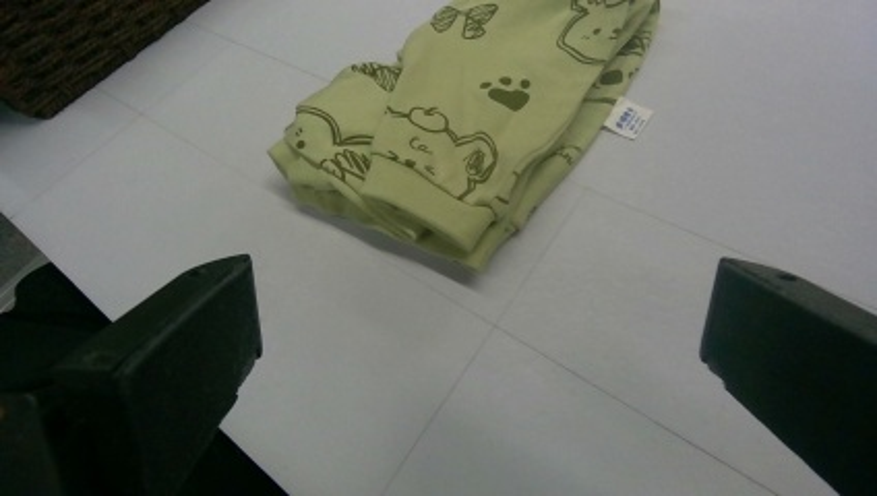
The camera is 0.202 m above the work surface.
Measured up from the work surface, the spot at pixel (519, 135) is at 0.023 m.
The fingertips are 0.101 m off the work surface.
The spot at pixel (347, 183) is 0.030 m above the work surface.
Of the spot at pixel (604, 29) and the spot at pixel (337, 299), the spot at pixel (337, 299) is lower.
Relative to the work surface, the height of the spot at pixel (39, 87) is 0.022 m.
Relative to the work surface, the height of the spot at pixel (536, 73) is 0.021 m.
